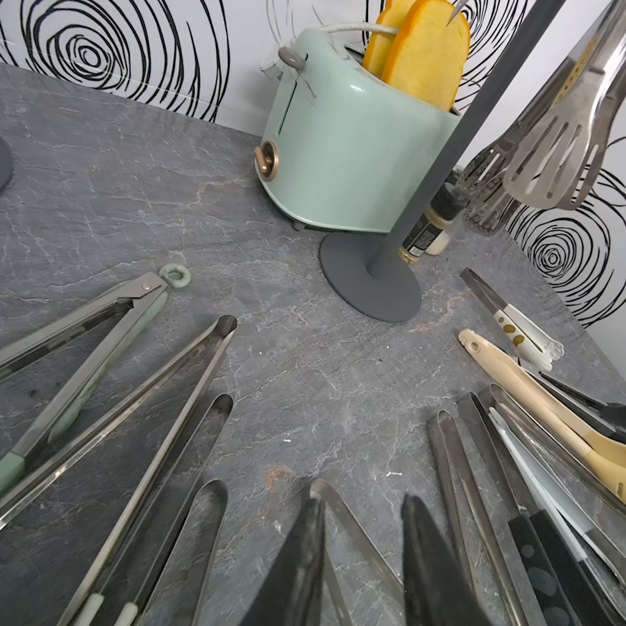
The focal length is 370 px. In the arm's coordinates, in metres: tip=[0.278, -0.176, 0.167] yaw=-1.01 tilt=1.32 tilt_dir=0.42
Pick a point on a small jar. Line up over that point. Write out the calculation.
Small jar: at (447, 203)
Where the gripper would land: (207, 613)
Gap right in the image ≈ 0.151 m
Gap up in the image ≈ 0.363 m
Image right, in the arm's axes = (cos(yaw), sin(yaw)) = (cos(-1.01), sin(-1.01)) = (0.532, -0.847)
Image up, in the arm's axes = (-sin(yaw), cos(yaw)) = (0.847, 0.532)
Move = gap right × image right + gap up × image up = 0.151 × (0.532, -0.847) + 0.363 × (0.847, 0.532) = (0.388, 0.065) m
Target = tip + move = (0.278, -0.176) + (0.388, 0.065) = (0.666, -0.111) m
Distance to move = √(0.388² + 0.065²) = 0.393 m
Lined up to begin with (within 0.02 m)? 0.393 ≥ 0.02, so no
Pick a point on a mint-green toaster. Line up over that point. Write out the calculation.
Mint-green toaster: at (355, 138)
Where the gripper would land: (207, 613)
Gap right in the image ≈ 0.015 m
Gap up in the image ≈ 0.332 m
Image right, in the arm's axes = (cos(yaw), sin(yaw)) = (cos(-1.01), sin(-1.01)) = (0.532, -0.847)
Image up, in the arm's axes = (-sin(yaw), cos(yaw)) = (0.847, 0.532)
Move = gap right × image right + gap up × image up = 0.015 × (0.532, -0.847) + 0.332 × (0.847, 0.532) = (0.289, 0.164) m
Target = tip + move = (0.278, -0.176) + (0.289, 0.164) = (0.567, -0.012) m
Distance to move = √(0.289² + 0.164²) = 0.332 m
Lined up to begin with (within 0.02 m)? 0.332 ≥ 0.02, so no
